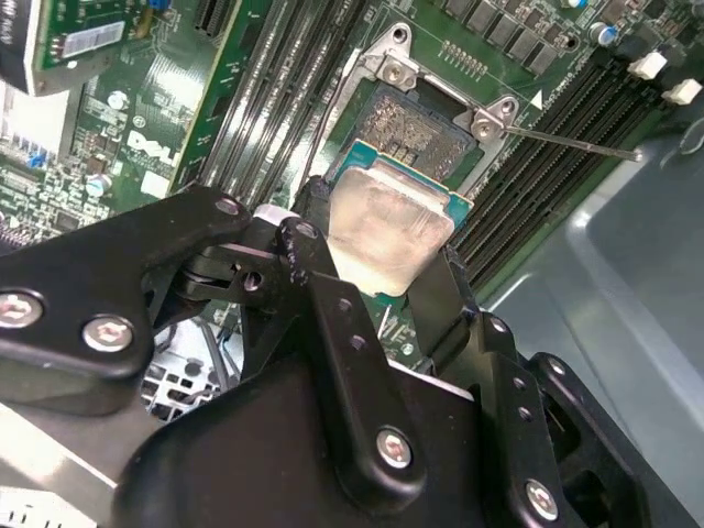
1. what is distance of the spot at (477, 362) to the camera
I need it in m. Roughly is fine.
0.10 m
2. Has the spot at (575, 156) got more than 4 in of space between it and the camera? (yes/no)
Yes
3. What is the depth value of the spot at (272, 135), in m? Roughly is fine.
0.20 m
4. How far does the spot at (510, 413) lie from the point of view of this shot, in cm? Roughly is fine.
8 cm
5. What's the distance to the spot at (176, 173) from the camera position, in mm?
175 mm
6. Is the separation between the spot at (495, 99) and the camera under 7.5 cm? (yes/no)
No
